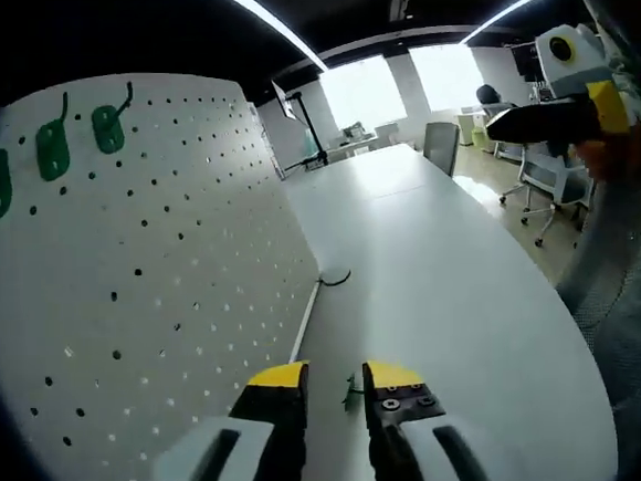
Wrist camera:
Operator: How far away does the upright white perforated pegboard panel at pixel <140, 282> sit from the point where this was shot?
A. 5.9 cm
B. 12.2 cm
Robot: B
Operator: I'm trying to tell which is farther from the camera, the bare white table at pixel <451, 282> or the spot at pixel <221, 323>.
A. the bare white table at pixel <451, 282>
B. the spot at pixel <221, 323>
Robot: A
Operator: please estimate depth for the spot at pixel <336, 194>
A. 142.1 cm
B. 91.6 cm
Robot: B
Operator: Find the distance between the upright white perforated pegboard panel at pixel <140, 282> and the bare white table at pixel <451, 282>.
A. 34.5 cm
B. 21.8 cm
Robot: A
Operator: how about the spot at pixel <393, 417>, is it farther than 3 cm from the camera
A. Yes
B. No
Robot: A
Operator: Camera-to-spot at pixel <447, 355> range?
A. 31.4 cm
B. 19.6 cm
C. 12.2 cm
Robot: B
